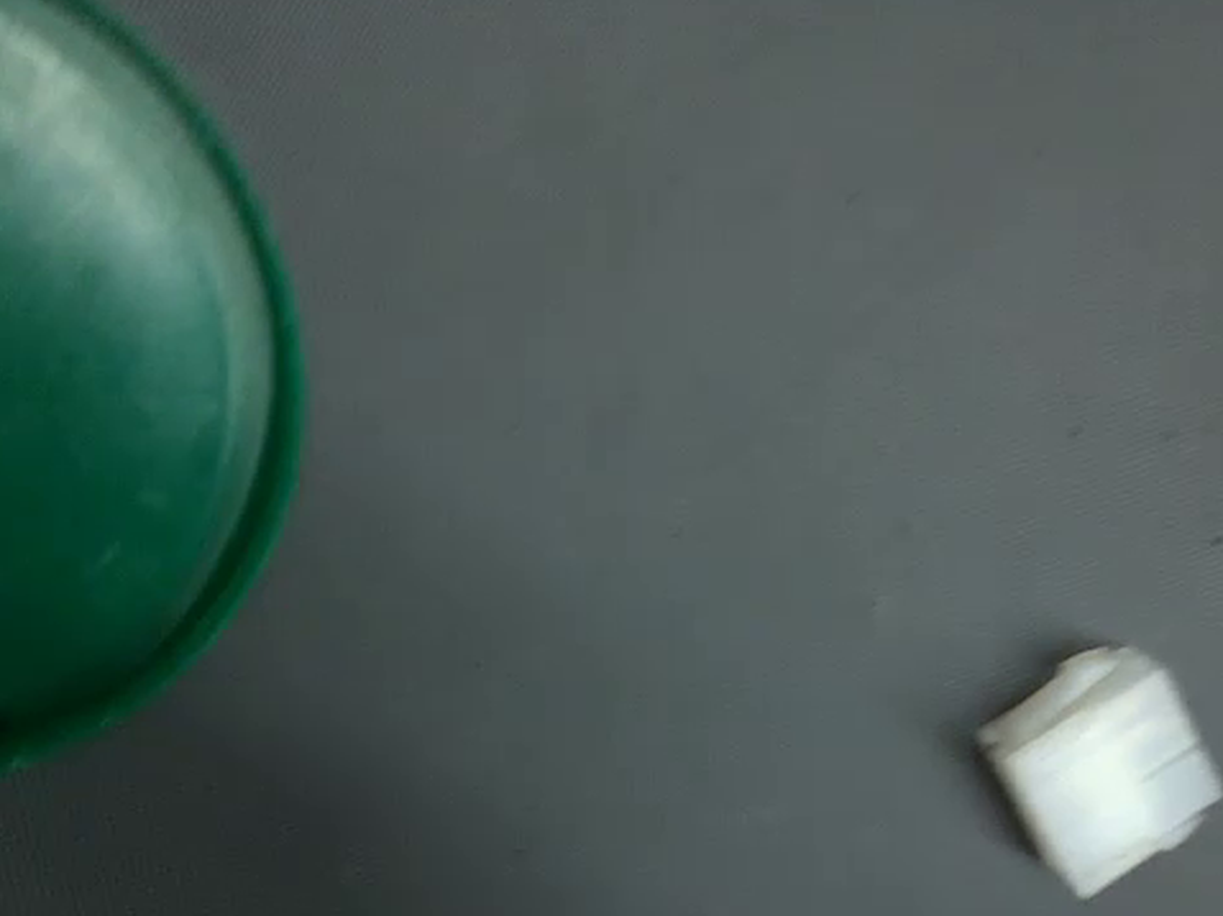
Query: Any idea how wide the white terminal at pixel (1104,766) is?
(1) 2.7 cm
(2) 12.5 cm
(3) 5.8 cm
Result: 1
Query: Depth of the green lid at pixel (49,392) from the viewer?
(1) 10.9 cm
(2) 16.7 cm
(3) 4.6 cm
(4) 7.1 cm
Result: 2
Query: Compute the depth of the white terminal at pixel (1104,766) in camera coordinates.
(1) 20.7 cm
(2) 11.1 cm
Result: 1
